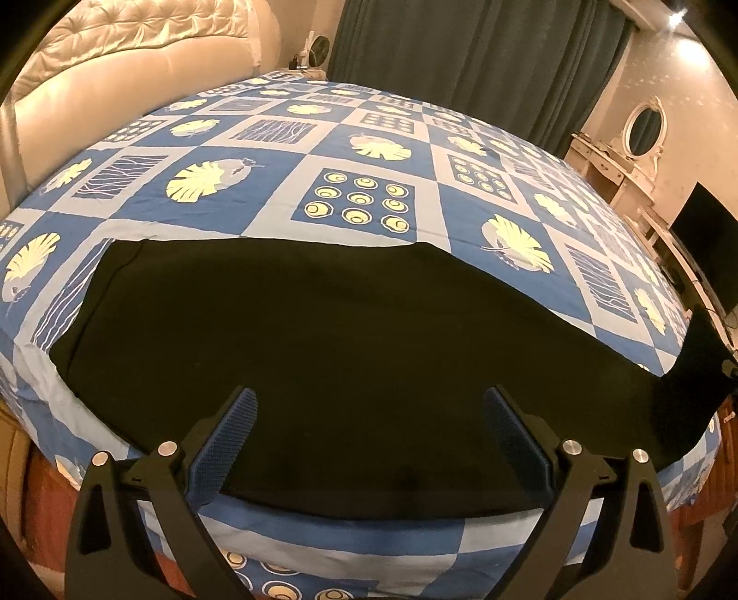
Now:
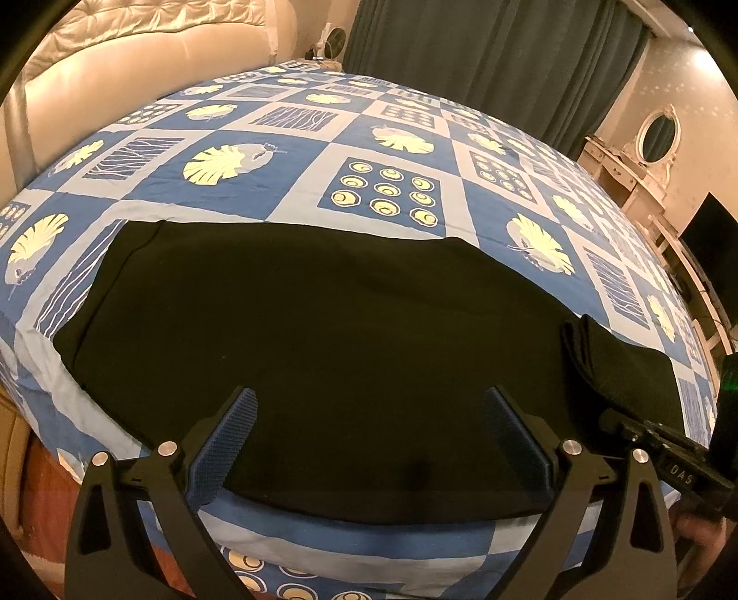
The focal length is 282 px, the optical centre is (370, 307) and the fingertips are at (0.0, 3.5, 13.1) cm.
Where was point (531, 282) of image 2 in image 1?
[502, 282]
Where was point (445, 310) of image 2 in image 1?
[409, 316]
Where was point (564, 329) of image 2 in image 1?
[540, 328]
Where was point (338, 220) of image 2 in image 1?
[309, 232]
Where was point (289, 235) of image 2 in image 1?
[260, 249]
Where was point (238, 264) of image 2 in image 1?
[212, 281]
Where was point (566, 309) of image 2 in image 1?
[540, 307]
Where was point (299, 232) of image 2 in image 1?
[269, 245]
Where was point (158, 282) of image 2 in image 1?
[141, 301]
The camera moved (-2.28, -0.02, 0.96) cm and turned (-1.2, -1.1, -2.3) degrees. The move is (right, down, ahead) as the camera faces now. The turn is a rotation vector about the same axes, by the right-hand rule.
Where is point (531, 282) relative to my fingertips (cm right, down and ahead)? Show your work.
Same point in image 1: (502, 282)
Lens distortion: too large to triangulate
Depth: about 25.2 cm
Right of the camera: about 16.3 cm
Down from the camera: about -2.5 cm
From the fingertips = (right, down, depth) - fingertips = (16.3, -2.5, 25.2) - (0.0, 3.5, 13.1) = (16.3, -6.0, 12.1) cm
Between the fingers? no
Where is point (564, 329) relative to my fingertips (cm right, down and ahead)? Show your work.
Same point in image 1: (540, 328)
Lens distortion: too large to triangulate
Depth: about 22.4 cm
Right of the camera: about 18.8 cm
Down from the camera: about 2.1 cm
From the fingertips = (right, down, depth) - fingertips = (18.8, 2.1, 22.4) - (0.0, 3.5, 13.1) = (18.8, -1.4, 9.3) cm
Between the fingers? no
